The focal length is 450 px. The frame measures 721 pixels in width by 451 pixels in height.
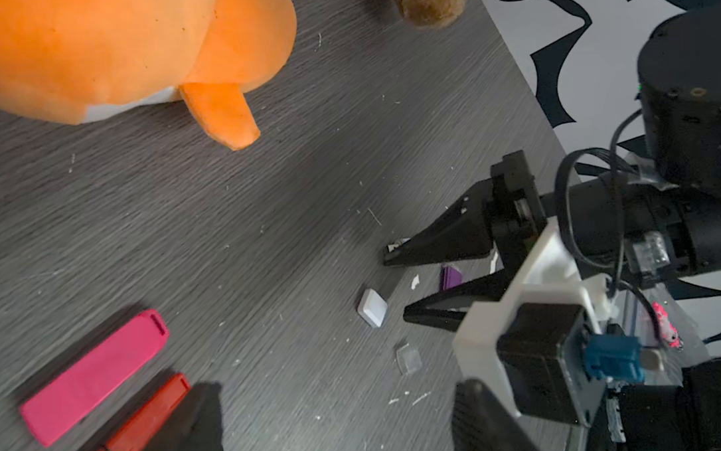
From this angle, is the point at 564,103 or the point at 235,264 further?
the point at 564,103

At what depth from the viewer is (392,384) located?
1.019ft

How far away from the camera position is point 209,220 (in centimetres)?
24.3

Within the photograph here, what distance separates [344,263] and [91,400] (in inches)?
6.35

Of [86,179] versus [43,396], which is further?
[86,179]

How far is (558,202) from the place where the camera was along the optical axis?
0.795ft

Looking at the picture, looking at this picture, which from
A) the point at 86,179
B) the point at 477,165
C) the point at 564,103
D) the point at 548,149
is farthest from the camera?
the point at 564,103

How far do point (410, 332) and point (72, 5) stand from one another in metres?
0.275

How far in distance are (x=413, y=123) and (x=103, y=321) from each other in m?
0.289

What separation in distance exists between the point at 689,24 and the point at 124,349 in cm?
27.5

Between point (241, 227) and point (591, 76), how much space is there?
0.569 meters

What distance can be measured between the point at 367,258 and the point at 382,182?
2.46 inches

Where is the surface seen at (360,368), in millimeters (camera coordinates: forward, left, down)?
(296, 1, 81)

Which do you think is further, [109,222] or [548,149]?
[548,149]

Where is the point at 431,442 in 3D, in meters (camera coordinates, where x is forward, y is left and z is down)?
(0.324, -0.046, 0.132)

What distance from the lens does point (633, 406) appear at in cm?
46.7

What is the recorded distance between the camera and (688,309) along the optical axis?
0.746 meters

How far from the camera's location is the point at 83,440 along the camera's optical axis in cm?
18.7

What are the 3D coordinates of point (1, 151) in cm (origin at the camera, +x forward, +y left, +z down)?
(18.1, 15.6, -3.0)

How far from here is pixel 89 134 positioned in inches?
8.16

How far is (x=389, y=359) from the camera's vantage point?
31.4 centimetres

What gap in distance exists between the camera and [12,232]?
17.9cm

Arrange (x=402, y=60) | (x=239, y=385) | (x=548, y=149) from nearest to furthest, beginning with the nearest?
(x=239, y=385)
(x=402, y=60)
(x=548, y=149)
